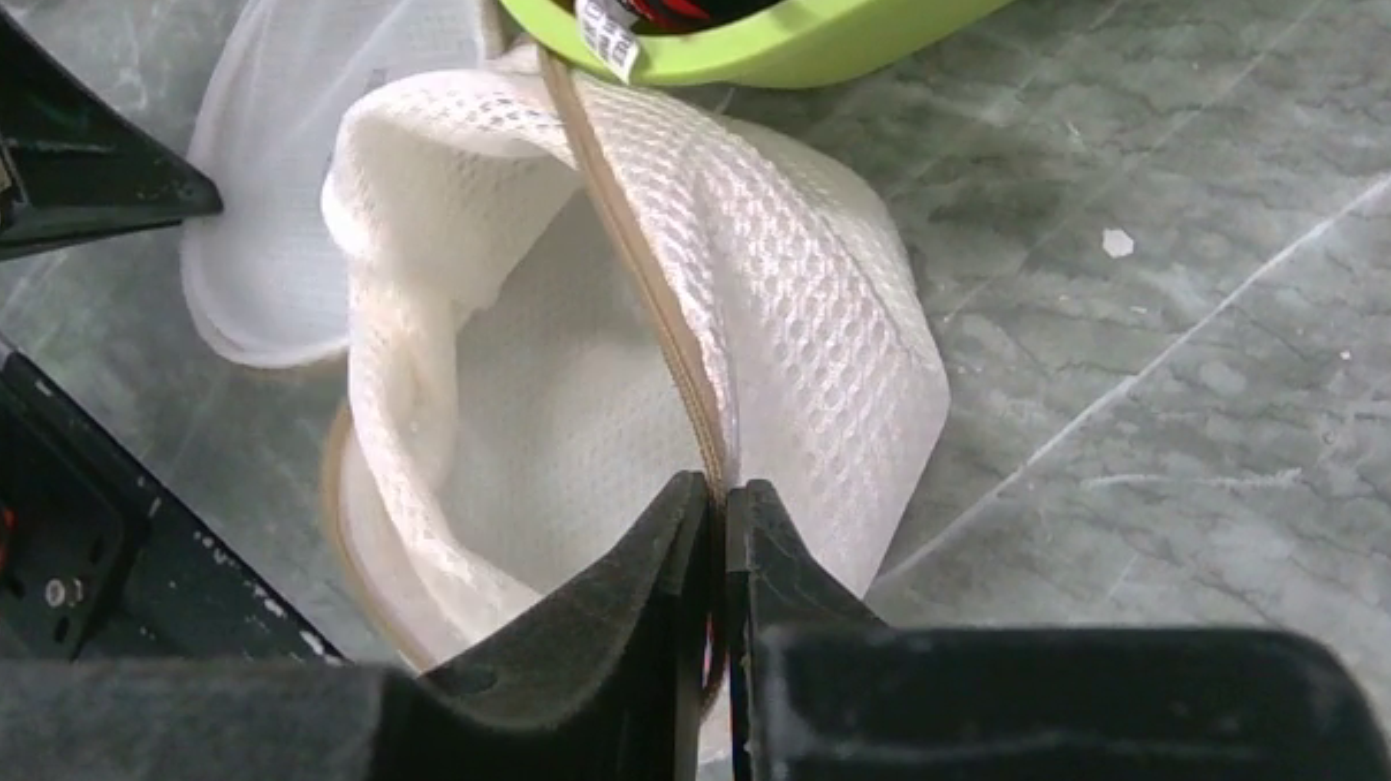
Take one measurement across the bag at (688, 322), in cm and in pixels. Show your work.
True size ≈ 12.0 cm
Edge pixels: (351, 378), (910, 286)
Size in the image = √((910 − 351)² + (378 − 286)²) = 567 px
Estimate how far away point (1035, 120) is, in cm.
25.2
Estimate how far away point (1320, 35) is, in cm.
22.7
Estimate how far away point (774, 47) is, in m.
0.194
